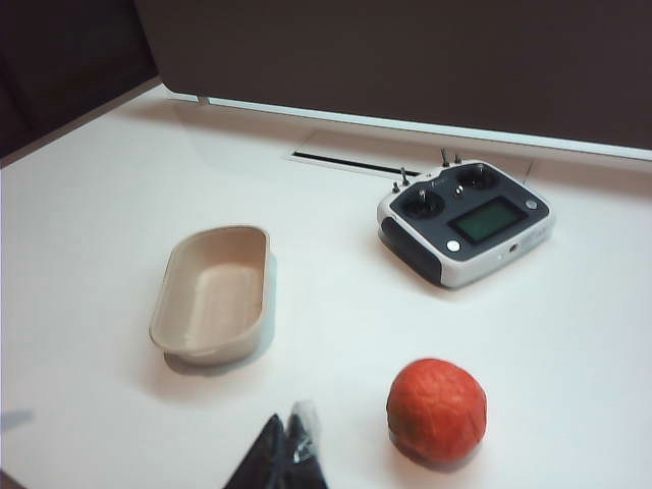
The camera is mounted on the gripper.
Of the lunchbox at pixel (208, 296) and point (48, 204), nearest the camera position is the lunchbox at pixel (208, 296).
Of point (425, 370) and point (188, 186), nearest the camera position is point (425, 370).
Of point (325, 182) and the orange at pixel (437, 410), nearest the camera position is the orange at pixel (437, 410).
